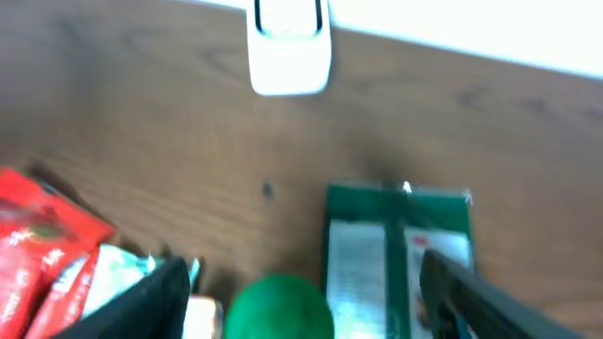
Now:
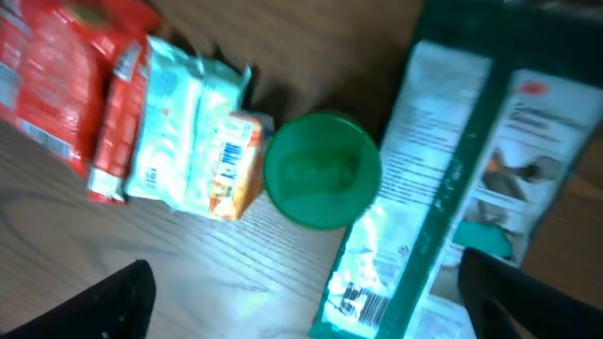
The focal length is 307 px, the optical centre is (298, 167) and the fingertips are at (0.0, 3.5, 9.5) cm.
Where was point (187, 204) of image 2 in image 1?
out of view
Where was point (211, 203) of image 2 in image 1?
out of view
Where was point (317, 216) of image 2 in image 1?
out of view
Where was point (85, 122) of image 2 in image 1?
out of view
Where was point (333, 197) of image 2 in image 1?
out of view
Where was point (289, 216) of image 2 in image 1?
out of view
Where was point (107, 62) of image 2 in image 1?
[50, 274]
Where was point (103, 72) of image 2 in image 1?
[42, 285]
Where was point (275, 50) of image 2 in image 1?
[219, 242]
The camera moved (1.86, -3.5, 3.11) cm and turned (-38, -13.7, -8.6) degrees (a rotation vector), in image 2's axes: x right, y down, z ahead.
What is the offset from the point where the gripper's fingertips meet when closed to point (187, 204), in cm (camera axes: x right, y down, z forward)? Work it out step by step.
In image 1: out of view, so can't triangulate
Depth ≈ 25.4 cm
Right of the camera = (x - centre x) × depth / focal length = (187 - 298) × 25.4 / 307 = -9.2 cm
Down from the camera = (y - centre y) × depth / focal length = (204 - 167) × 25.4 / 307 = 3.1 cm
From the fingertips = (right, down, depth) - fingertips = (-9.2, 3.1, 25.4) - (0.0, 3.5, 9.5) = (-9.2, -0.4, 15.9) cm
Would closing now pinch that exact spot? no
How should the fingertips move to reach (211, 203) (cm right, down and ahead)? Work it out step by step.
In image 1: out of view, so can't triangulate
Depth ≈ 21.3 cm
Right of the camera = (x - centre x) × depth / focal length = (211 - 298) × 21.3 / 307 = -6.0 cm
Down from the camera = (y - centre y) × depth / focal length = (203 - 167) × 21.3 / 307 = 2.5 cm
From the fingertips = (right, down, depth) - fingertips = (-6.0, 2.5, 21.3) - (0.0, 3.5, 9.5) = (-6.0, -1.0, 11.8) cm
Would closing now pinch that exact spot? no
